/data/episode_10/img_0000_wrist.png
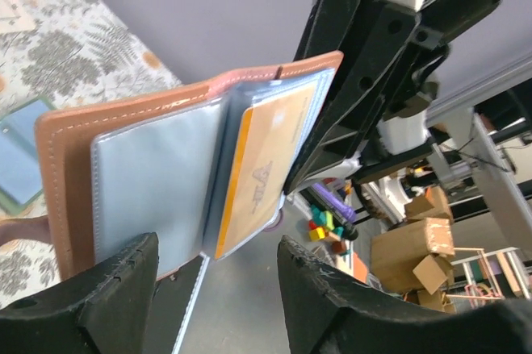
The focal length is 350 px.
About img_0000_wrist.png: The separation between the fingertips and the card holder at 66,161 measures 73 mm.
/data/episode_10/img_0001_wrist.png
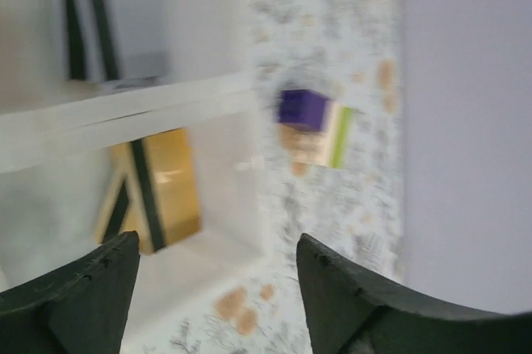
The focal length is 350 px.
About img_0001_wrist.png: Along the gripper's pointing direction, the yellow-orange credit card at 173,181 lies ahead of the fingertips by 95 mm.
